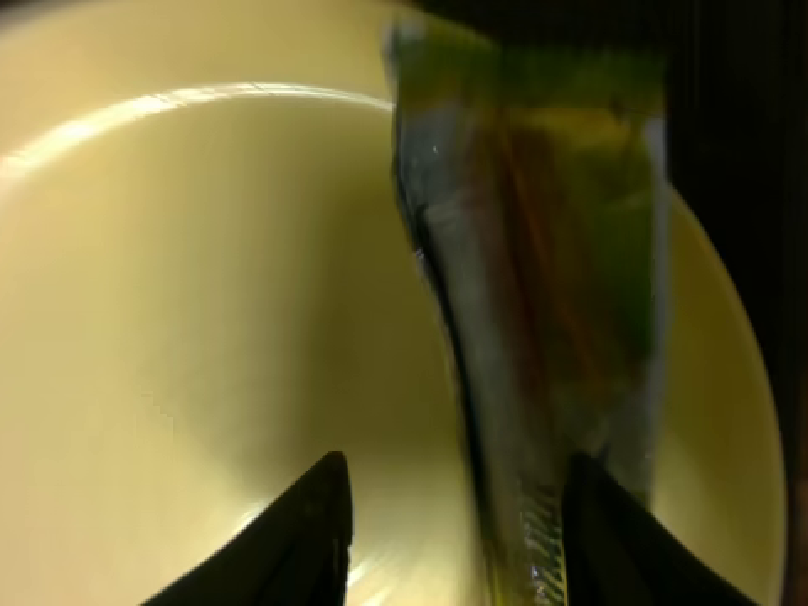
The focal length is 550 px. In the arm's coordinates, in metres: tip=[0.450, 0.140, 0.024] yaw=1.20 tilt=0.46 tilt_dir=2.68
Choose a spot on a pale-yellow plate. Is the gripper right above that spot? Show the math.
Pale-yellow plate: pixel (180, 335)
Where the gripper would land: (446, 469)
Error right in the picture ≈ -0.058 m
Error up in the picture ≈ 0.027 m
Picture right, in the arm's axes = (cos(yaw), sin(yaw)) = (cos(1.20), sin(1.20)) = (0.362, 0.932)
Picture up, in the arm's axes = (-sin(yaw), cos(yaw)) = (-0.932, 0.362)
Move = error right × picture right + error up × picture up = -0.058 × (0.362, 0.932) + 0.027 × (-0.932, 0.362) = (-0.046, -0.044) m
Target = tip + move = (0.450, 0.140) + (-0.046, -0.044) = (0.404, 0.096) m
Length of the move = √((-0.046)² + (-0.044)²) = 0.064 m
Lined up (within 0.02 m)? 0.064 ≥ 0.02, so no
